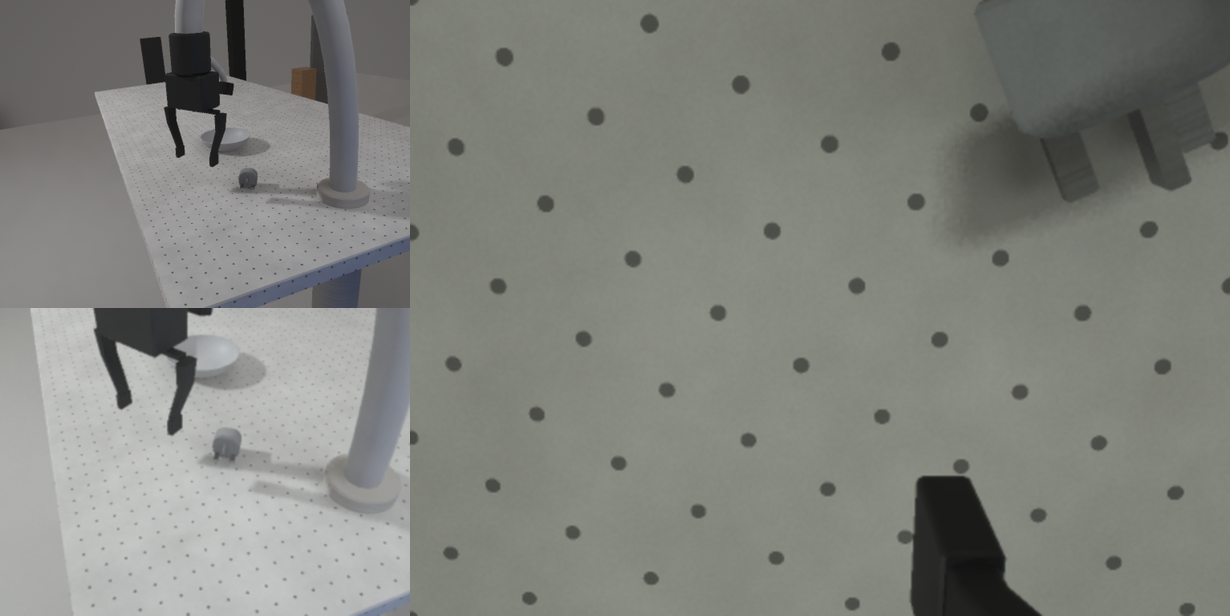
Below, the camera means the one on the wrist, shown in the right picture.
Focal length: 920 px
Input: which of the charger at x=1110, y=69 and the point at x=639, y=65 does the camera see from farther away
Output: The point at x=639, y=65 sits farther back.
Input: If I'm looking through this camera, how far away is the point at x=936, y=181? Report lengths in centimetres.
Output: I'd say 18.4 centimetres.
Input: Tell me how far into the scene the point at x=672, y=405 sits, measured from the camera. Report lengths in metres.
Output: Around 0.197 metres.
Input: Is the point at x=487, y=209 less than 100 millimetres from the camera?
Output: No
